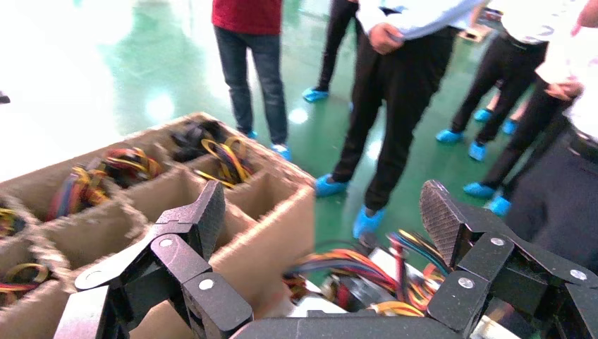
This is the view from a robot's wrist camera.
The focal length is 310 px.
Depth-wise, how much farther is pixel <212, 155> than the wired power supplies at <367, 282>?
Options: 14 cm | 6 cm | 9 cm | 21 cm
14 cm
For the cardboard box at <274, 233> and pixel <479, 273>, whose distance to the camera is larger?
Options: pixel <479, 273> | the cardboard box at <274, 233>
the cardboard box at <274, 233>
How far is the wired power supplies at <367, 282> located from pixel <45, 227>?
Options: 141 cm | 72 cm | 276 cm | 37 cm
37 cm
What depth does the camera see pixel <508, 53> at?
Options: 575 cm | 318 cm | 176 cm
176 cm
